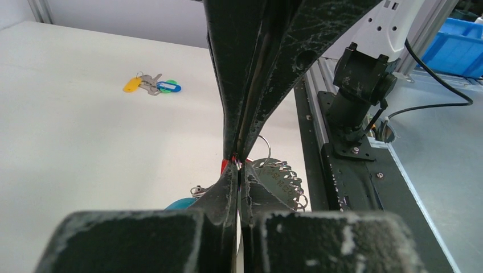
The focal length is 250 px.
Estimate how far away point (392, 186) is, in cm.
37.2
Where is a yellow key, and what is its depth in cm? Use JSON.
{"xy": [132, 85], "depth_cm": 47.8}
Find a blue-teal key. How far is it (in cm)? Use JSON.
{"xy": [169, 86], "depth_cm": 48.8}
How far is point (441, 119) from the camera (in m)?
0.549
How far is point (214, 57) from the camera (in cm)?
9.5
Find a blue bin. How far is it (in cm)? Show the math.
Pixel: (456, 48)
Endpoints: (449, 74), (459, 20)
Size in the image = √((459 − 449)² + (74 − 20)²) = 55 px
True size ≈ 15.2 cm
Depth = focal length × true size ÷ size in the image = 250 × 15.2 ÷ 55 = 69.1 cm
